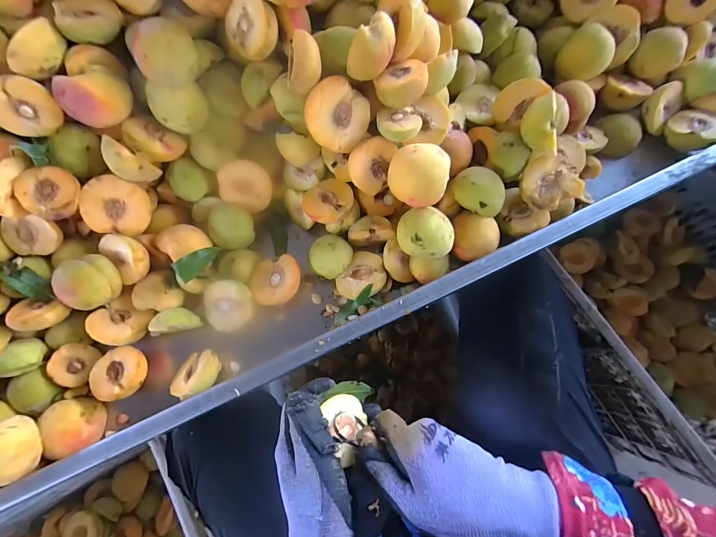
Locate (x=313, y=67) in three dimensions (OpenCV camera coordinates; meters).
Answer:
(-0.045, -0.201, 0.331)

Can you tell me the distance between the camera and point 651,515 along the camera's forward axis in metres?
0.237

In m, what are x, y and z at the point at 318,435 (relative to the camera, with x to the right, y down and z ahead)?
(-0.032, 0.135, 0.267)

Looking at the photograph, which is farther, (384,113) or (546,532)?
(384,113)

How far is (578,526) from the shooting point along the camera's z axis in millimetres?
228

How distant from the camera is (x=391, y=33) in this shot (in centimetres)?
32.2

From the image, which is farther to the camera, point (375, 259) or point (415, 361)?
point (415, 361)

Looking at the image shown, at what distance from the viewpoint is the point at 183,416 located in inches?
14.55

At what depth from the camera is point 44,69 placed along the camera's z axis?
13.66 inches

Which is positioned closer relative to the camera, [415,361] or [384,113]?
[384,113]

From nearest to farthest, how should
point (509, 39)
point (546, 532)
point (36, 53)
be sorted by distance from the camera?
point (546, 532) → point (36, 53) → point (509, 39)

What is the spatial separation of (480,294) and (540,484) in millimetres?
270

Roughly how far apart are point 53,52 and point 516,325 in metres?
0.604

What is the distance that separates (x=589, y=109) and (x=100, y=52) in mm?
595

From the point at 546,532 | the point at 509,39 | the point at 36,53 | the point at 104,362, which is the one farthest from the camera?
the point at 509,39

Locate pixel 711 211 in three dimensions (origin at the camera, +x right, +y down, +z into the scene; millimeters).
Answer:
(655, -105, 616)

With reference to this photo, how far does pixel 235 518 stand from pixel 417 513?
0.278 meters

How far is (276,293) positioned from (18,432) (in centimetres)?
30.9

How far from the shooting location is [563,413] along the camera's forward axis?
401 mm

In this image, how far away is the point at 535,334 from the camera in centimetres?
41.7

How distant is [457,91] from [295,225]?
0.295 m

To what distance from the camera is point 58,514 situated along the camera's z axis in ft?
2.046

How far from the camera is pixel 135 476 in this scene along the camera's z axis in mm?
650
